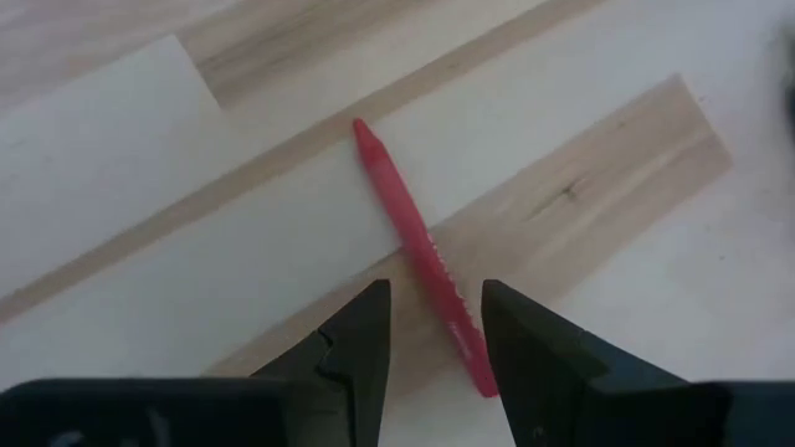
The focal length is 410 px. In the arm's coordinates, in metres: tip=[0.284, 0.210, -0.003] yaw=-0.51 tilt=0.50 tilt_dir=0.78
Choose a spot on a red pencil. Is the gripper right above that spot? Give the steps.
Red pencil: at (449, 304)
Spot straight below the gripper: (431, 294)
Offset right in the picture ≈ 0.005 m
Offset up in the picture ≈ -0.003 m
Picture right, in the arm's axes = (cos(yaw), sin(yaw)) = (cos(-0.51), sin(-0.51)) = (0.873, -0.488)
Picture up, in the arm's axes = (-sin(yaw), cos(yaw)) = (0.488, 0.873)
Move = offset right × picture right + offset up × picture up = 0.005 × (0.873, -0.488) + (-0.003) × (0.488, 0.873) = (0.003, -0.005) m
New position = tip + move = (0.284, 0.210) + (0.003, -0.005) = (0.287, 0.205) m
Distance to move = √(0.003² + (-0.005)²) = 0.006 m
Lined up (within 0.02 m)? 0.006 < 0.02, so yes
